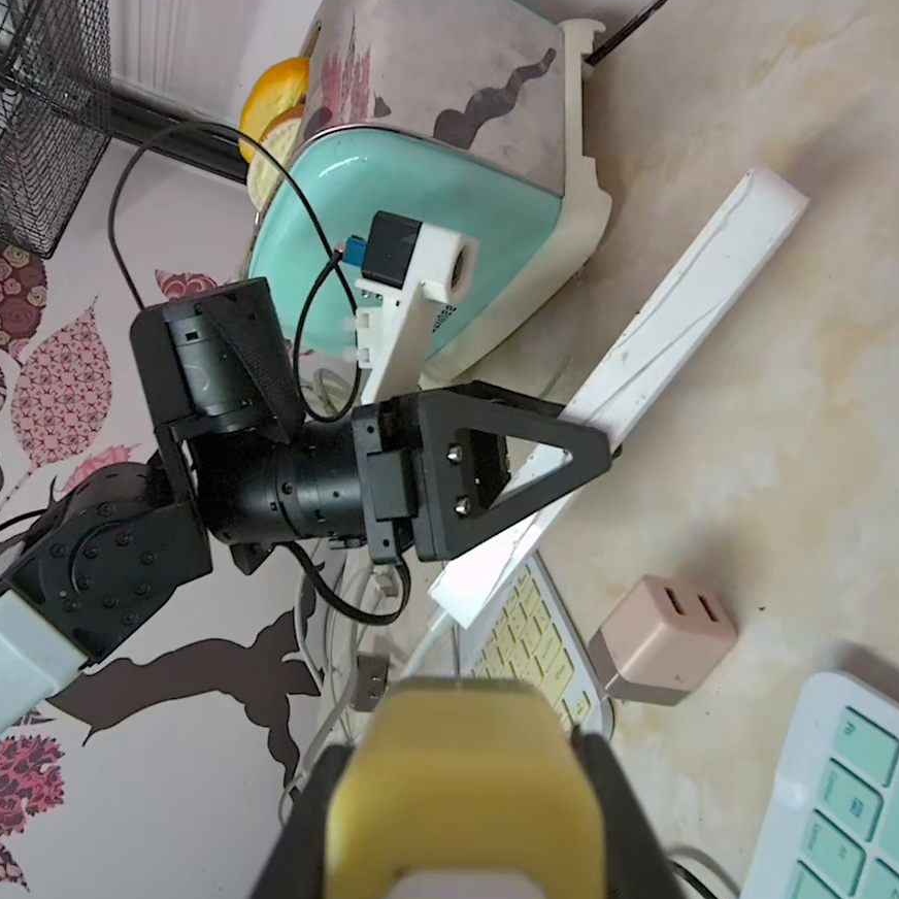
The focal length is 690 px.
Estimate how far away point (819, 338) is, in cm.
28.3
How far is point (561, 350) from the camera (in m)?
0.464
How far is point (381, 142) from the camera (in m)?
0.388
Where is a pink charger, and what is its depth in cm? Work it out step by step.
Position in the image: (663, 639)
Endpoints: (614, 697), (705, 588)
Apparent size = √((705 - 614)² + (697 - 588)²) = 142 px
Physical size ≈ 5.7 cm
Depth = focal length · physical size / apparent size = 690 · 5.7 / 142 = 27.7 cm
